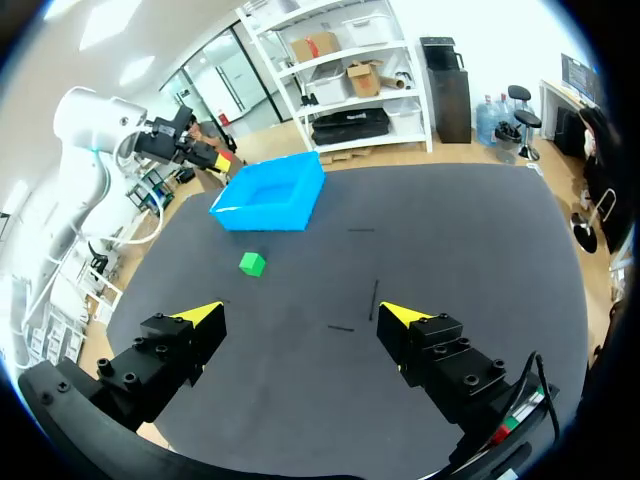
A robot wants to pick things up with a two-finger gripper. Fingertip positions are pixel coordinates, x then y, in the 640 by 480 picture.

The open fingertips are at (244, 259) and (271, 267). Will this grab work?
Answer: Yes

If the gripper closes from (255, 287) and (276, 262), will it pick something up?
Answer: No

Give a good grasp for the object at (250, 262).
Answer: [[247, 284], [265, 251]]

